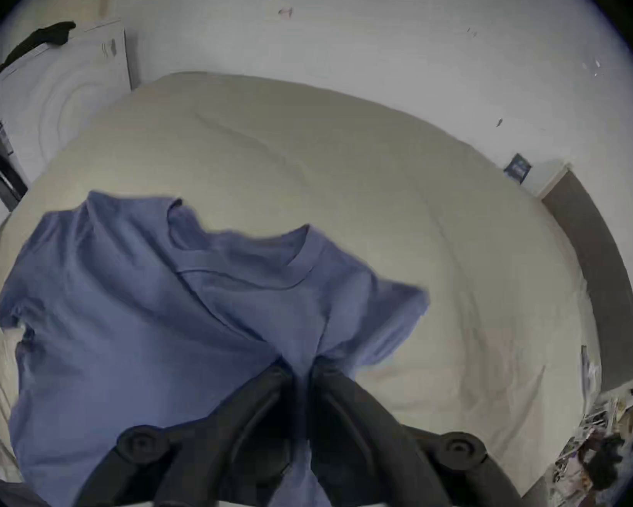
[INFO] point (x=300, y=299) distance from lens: 184 millimeters
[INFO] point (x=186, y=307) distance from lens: 162 millimeters
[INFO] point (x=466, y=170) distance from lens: 507 millimeters
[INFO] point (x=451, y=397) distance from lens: 173 millimeters
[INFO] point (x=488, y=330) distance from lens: 230 millimeters
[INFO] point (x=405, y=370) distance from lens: 180 millimeters
